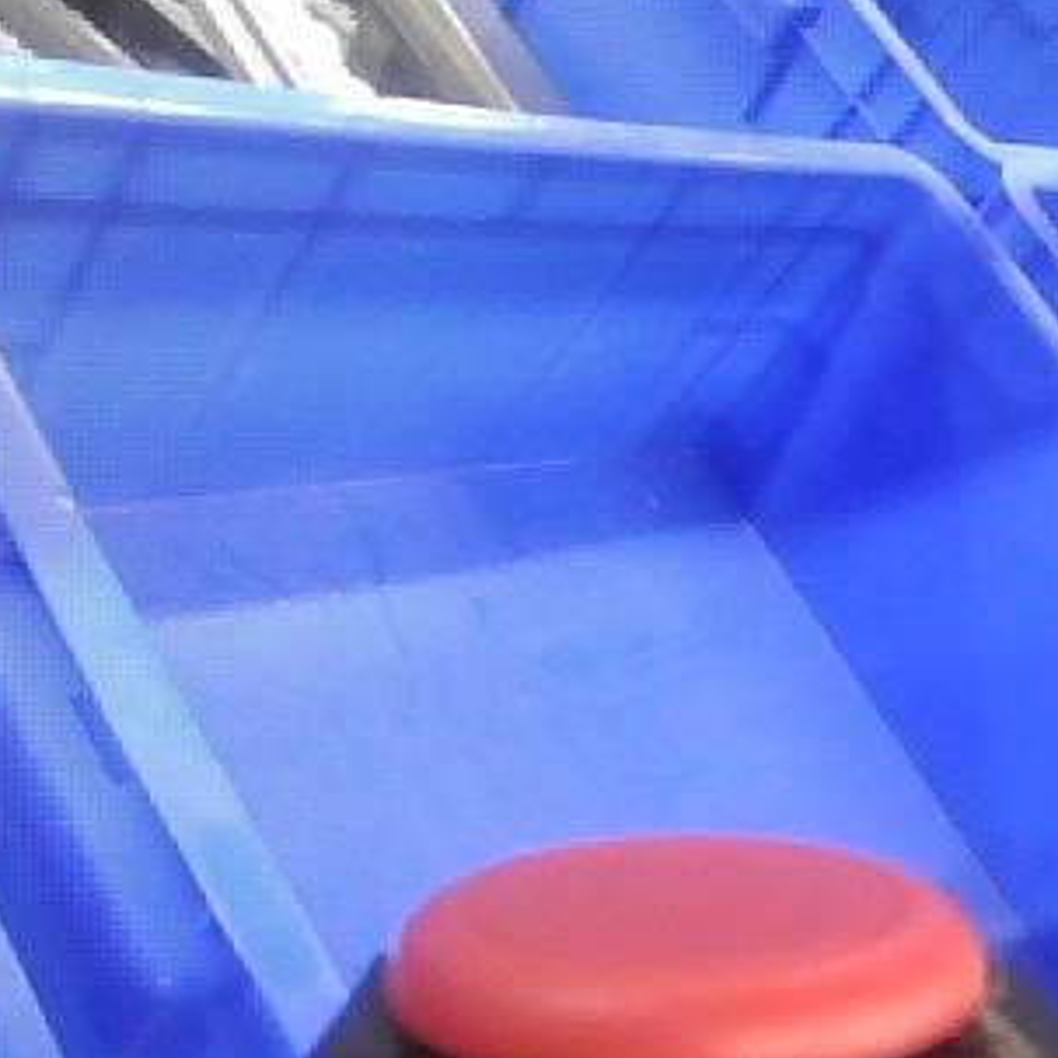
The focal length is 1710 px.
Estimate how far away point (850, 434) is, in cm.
69.8
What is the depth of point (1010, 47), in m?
1.19
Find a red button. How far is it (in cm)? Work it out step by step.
Position in the image: (675, 993)
Edge pixels: (389, 998), (982, 998)
Apparent size = 982 - 389 = 593 px
Real size: about 3.9 cm
Distance = focal length * real size / apparent size = 1710 * 3.9 / 593 = 11.2 cm
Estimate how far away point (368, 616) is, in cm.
58.2
